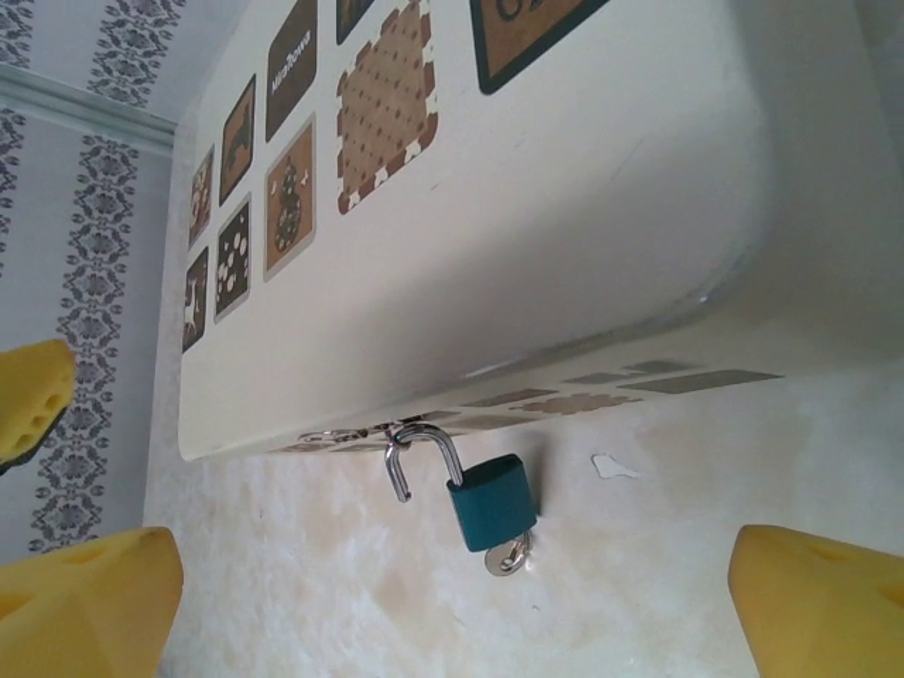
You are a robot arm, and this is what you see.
Operator: The thin silvery key at x=510, y=558 sits on which side of the fingers, left or right?
Robot: Right
Operator: Along the approach vector, what's the offset from the TCP to the small teal-blue padlock at x=492, y=504 in inches?
Robot: 2.5 inches
Operator: Side of the small teal-blue padlock at x=492, y=504 with respect to the end effector: left or right?
Robot: Right
Operator: From the wrist camera's point of view, how high or low is the thin silvery key at x=510, y=558 relative to the gripper's aim in inches?
Robot: Down 3.0 inches
